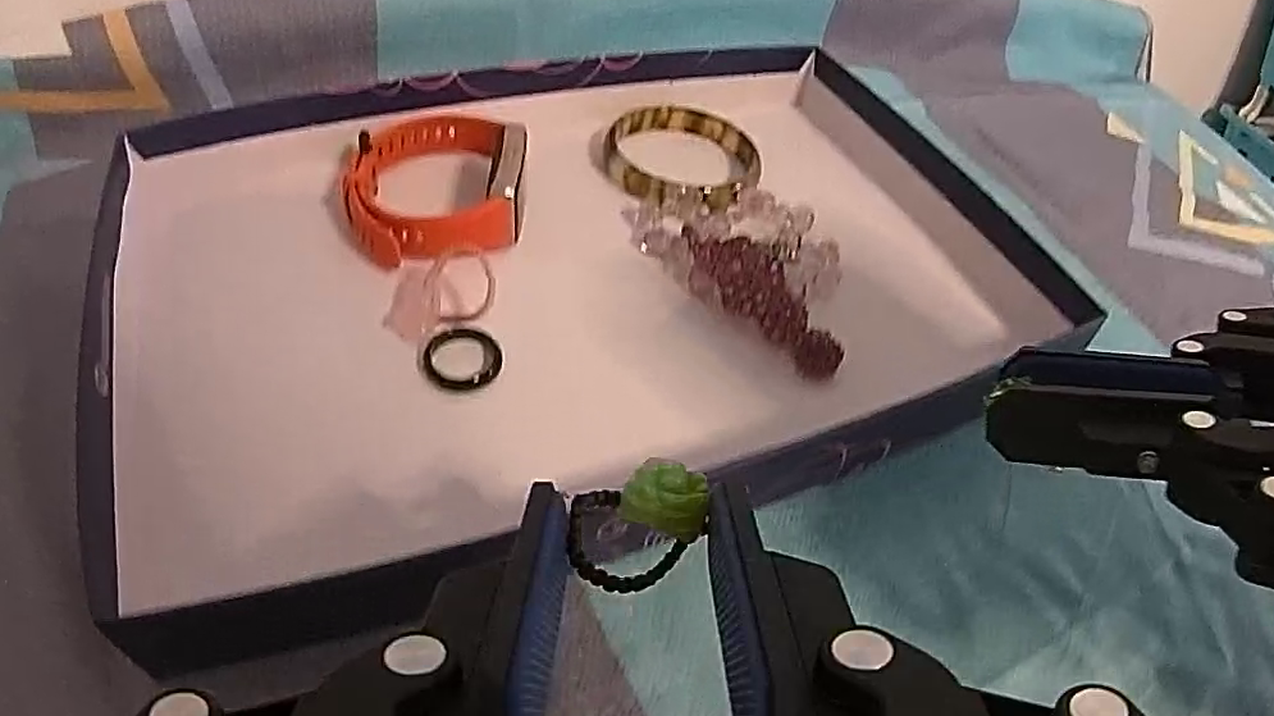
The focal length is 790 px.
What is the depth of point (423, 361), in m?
0.21
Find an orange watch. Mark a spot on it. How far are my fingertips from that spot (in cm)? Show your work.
Where the fingertips would meet: pixel (631, 509), depth: about 13.1 cm
Orange watch: pixel (485, 227), depth: about 24.1 cm
Forward = object depth - fingertip depth = 24.1 - 13.1 = 11.0 cm
Right of the fingertips: about -4.5 cm
Down from the fingertips: about -5.8 cm
Straight-line distance = sqrt(forward^2 + right^2 + down^2) = sqrt(11.0^2 + (-4.5)^2 + (-5.8)^2) = 13.2 cm
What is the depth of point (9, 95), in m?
0.25
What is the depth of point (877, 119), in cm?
31.8
